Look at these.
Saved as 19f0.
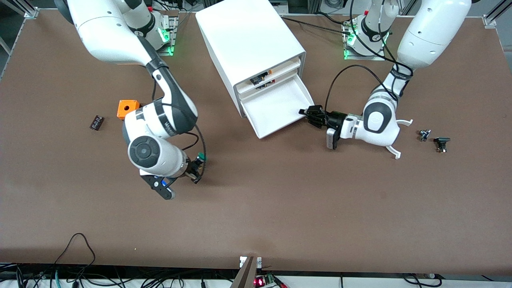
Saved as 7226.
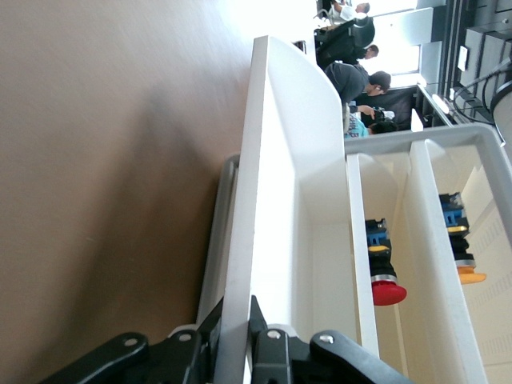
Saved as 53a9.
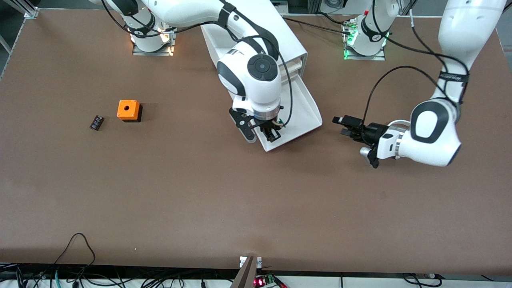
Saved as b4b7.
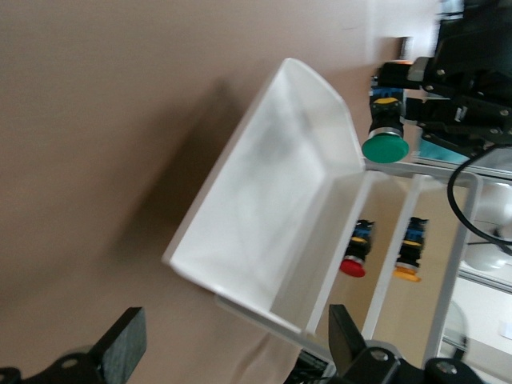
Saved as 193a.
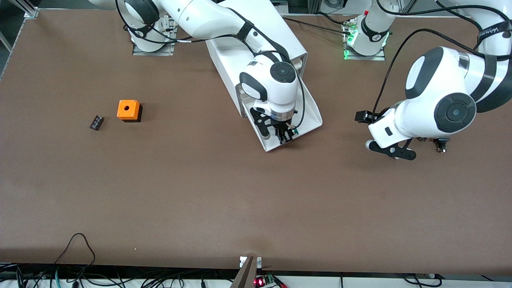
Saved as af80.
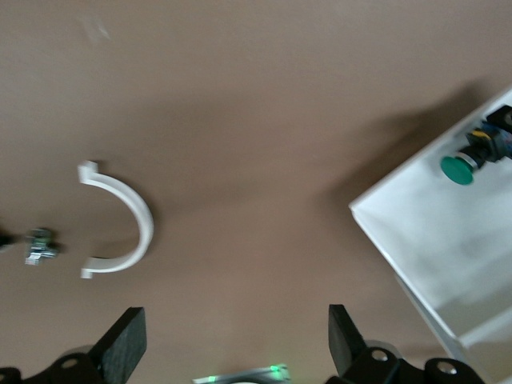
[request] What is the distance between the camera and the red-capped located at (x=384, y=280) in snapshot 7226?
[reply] 27.1 cm
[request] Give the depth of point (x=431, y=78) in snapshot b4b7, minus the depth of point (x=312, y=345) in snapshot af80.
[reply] -31.8 cm
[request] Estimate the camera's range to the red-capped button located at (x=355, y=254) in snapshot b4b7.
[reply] 42.1 cm
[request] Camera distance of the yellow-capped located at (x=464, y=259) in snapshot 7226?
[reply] 25.9 cm
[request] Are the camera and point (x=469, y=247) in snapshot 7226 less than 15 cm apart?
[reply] no
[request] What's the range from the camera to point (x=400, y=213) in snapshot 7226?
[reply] 34.1 cm
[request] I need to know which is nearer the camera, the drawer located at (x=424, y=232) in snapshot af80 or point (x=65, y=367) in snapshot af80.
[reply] point (x=65, y=367) in snapshot af80
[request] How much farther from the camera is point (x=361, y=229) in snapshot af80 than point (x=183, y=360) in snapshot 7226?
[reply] 39.4 cm
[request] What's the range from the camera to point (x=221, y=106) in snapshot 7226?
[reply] 37.7 cm
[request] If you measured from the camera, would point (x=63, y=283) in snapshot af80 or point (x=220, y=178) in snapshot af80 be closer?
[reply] point (x=220, y=178) in snapshot af80
